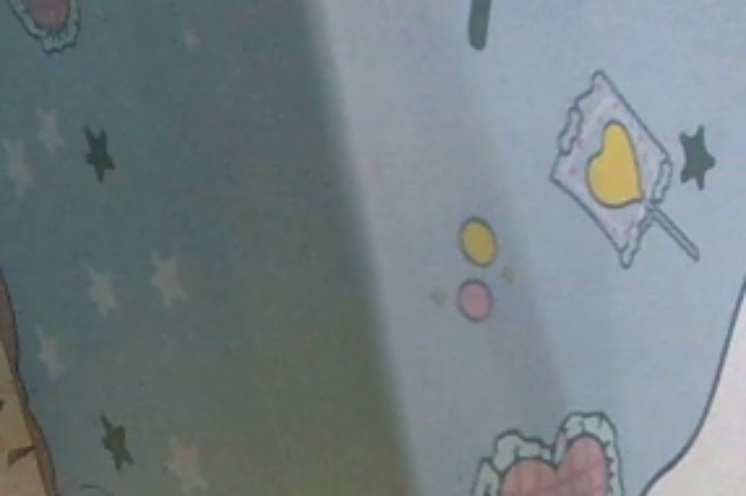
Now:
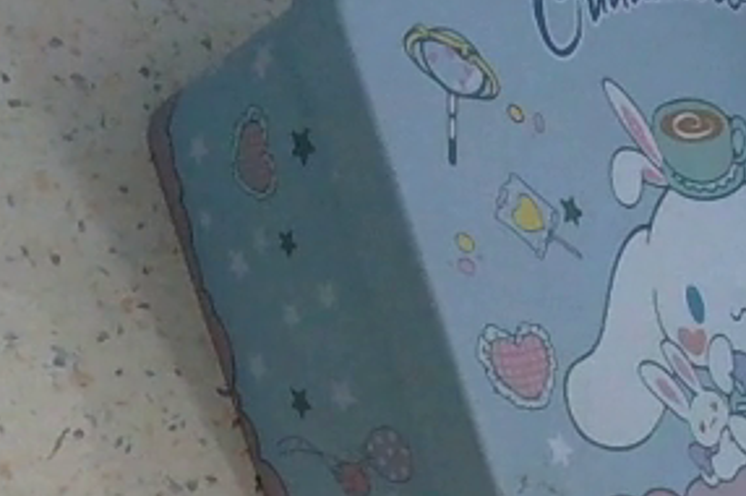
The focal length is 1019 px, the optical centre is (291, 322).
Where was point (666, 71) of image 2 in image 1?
out of view
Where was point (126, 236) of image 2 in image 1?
out of view
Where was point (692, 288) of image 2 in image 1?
out of view
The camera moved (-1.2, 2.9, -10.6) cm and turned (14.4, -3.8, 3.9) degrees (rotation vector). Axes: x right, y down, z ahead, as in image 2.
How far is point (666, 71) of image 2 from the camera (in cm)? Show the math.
In image 1: out of view, so can't triangulate
Depth by eye ≈ 22.1 cm
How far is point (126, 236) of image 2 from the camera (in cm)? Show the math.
In image 1: out of view, so can't triangulate
Depth by eye ≈ 22.4 cm
